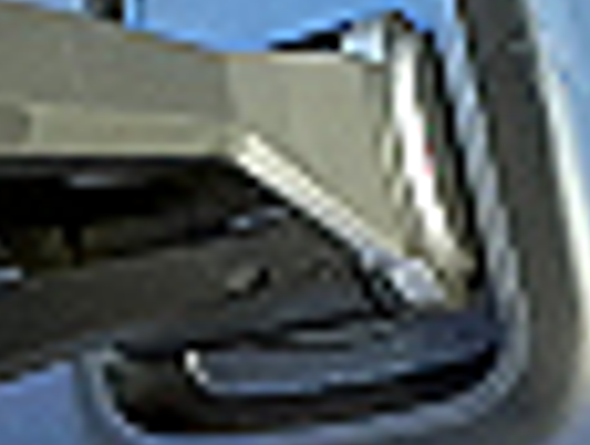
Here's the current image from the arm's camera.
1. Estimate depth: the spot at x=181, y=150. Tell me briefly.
Looking through the camera, the spot at x=181, y=150 is about 0.237m away.
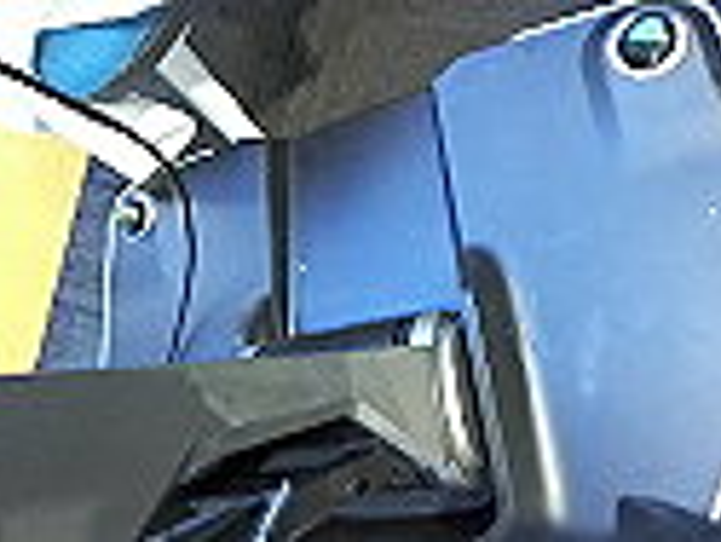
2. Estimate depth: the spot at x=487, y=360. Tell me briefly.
Looking through the camera, the spot at x=487, y=360 is about 0.386m away.
